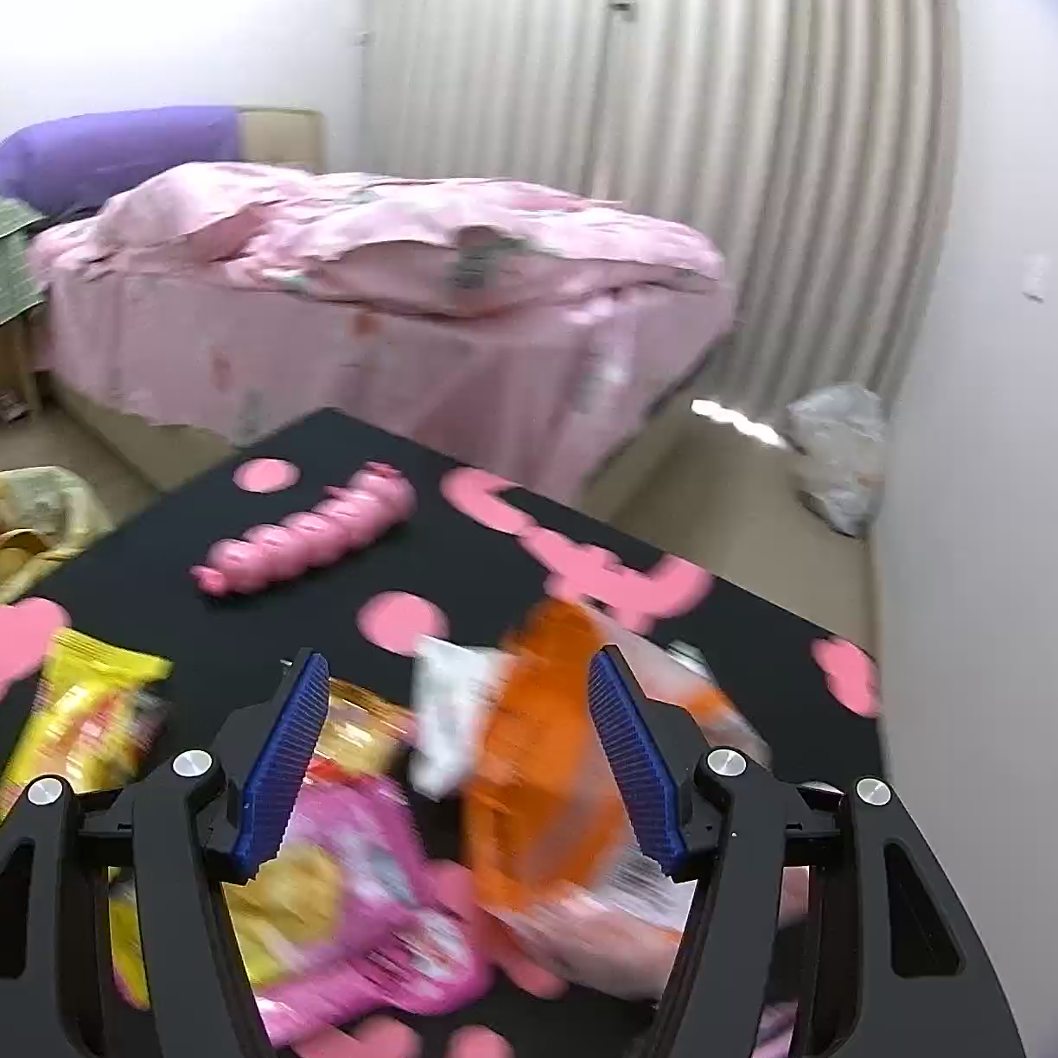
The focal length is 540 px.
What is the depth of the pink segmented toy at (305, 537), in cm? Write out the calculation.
Actual size ≈ 3.7 cm
Opposite edges: (293, 513), (321, 567)
Apparent size = √((321 − 293)² + (567 − 513)²) = 61 px
Distance = focal length × actual size ÷ apparent size = 540 × 3.7 ÷ 61 = 32.8 cm
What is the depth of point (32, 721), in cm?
18.8
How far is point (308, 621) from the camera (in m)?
0.28
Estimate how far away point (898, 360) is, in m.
1.45
